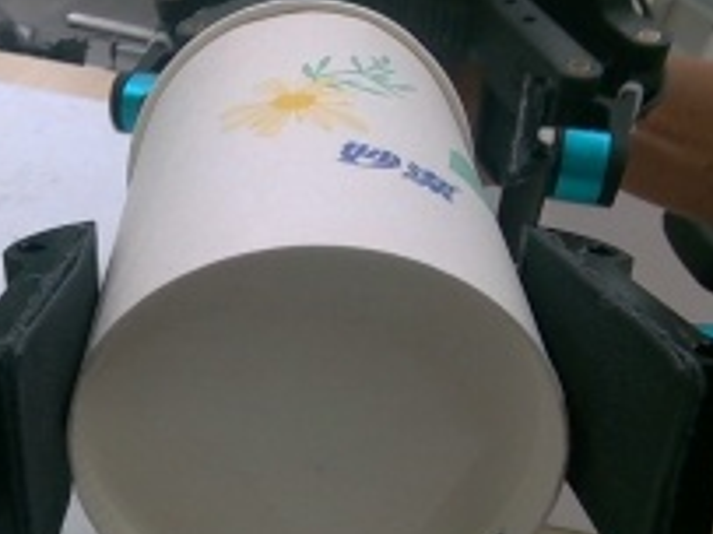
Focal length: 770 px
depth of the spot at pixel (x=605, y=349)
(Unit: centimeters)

8.5 centimeters

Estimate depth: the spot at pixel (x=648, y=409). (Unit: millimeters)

77 millimeters

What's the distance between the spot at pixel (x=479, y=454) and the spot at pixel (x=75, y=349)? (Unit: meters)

0.047 meters

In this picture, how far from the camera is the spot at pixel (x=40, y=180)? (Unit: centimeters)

39.5 centimeters

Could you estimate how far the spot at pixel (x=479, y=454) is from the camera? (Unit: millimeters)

84 millimeters

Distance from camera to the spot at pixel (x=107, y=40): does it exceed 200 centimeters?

yes

